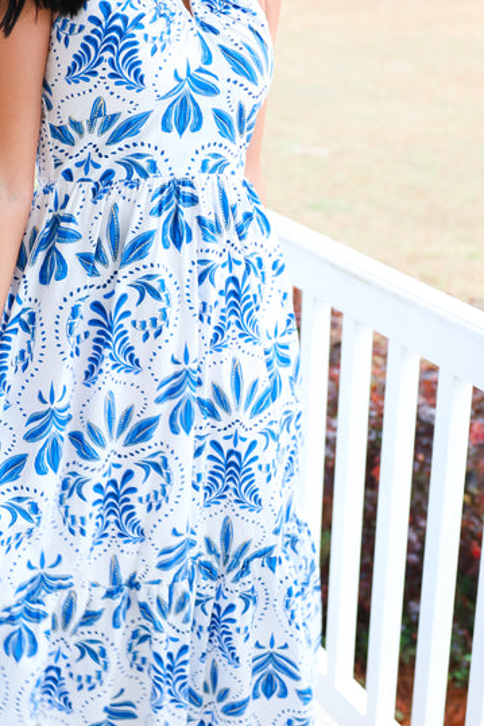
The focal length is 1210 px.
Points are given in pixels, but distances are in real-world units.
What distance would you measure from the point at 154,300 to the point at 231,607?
0.46 meters

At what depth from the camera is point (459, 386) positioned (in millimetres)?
1863

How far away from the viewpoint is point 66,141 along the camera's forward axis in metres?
1.51

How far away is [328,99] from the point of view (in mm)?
8339

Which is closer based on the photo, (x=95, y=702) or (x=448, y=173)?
(x=95, y=702)

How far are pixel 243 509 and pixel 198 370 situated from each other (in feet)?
0.70

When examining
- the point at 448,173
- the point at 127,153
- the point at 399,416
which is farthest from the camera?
the point at 448,173

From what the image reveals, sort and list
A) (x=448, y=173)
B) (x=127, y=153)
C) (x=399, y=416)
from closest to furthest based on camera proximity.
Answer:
(x=127, y=153)
(x=399, y=416)
(x=448, y=173)

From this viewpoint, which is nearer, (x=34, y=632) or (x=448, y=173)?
(x=34, y=632)

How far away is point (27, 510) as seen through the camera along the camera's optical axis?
152 centimetres

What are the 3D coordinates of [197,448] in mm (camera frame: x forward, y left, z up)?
(1601, 59, -113)

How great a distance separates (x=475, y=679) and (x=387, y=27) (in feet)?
23.5

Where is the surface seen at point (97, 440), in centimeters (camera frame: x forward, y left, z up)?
(154, 18, -10)

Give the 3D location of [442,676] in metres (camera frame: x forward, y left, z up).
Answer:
(2.00, -0.32, -0.51)

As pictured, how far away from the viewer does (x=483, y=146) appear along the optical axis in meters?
7.94

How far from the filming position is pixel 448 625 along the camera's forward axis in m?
2.00

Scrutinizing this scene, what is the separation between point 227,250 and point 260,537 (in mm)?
400

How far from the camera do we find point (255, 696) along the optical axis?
1747 millimetres

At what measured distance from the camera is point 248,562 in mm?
1675

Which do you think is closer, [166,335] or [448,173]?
[166,335]

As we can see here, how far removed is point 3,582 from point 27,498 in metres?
0.11

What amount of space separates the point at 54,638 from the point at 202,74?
0.76 meters

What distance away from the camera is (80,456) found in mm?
1539
